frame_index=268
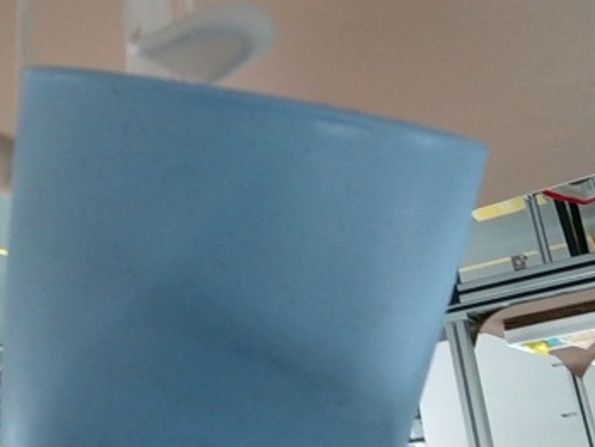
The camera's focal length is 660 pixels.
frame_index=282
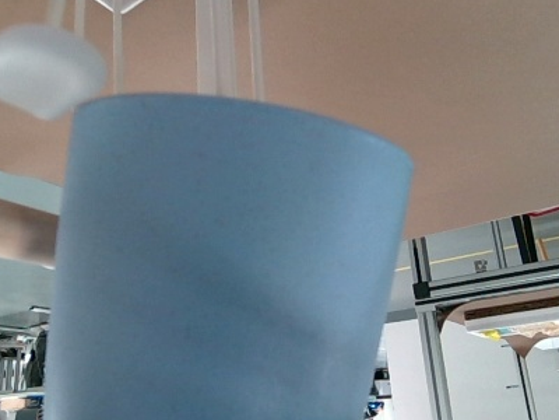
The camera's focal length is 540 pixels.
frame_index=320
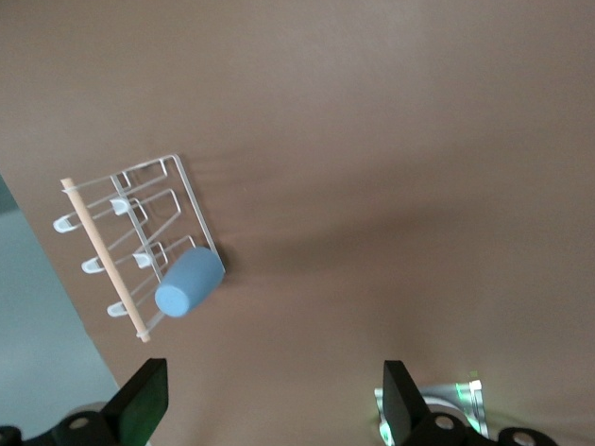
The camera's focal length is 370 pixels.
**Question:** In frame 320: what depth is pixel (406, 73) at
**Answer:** ~49.9 centimeters.

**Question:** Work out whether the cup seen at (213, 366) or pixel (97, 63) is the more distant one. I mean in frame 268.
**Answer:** Pixel (97, 63).

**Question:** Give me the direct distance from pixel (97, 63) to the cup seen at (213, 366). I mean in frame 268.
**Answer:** ~33.8 centimeters.

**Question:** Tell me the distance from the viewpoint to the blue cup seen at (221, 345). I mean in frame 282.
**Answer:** ~10.1 centimeters.

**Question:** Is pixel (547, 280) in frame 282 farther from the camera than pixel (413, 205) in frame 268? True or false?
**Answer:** True.

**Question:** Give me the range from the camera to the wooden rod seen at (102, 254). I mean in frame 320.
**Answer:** ~49.6 centimeters.

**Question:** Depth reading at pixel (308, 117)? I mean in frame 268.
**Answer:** ~8.2 centimeters.

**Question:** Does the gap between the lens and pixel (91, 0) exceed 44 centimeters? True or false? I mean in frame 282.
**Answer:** False.

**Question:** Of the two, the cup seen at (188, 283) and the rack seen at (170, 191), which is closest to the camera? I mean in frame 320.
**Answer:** The cup.

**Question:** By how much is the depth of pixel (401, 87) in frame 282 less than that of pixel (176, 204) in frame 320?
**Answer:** 24.2 centimeters.

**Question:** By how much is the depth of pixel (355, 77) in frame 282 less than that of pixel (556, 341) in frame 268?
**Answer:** 105.9 centimeters.

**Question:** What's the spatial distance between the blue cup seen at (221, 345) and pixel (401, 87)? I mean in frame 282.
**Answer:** ~32.6 centimeters.

